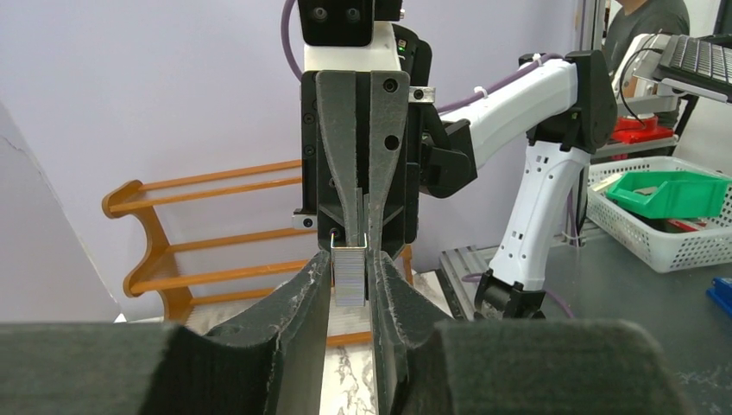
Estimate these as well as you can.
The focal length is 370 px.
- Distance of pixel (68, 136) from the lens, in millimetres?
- The camera is 682 mm from pixel (68, 136).
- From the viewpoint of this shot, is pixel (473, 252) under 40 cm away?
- no
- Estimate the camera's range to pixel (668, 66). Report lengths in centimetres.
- Somewhere near 53 cm.
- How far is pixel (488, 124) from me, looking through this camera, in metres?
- 0.37 m, roughly.
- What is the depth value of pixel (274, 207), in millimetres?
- 762 mm.
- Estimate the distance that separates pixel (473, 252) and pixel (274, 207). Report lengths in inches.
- Straight line: 18 in.
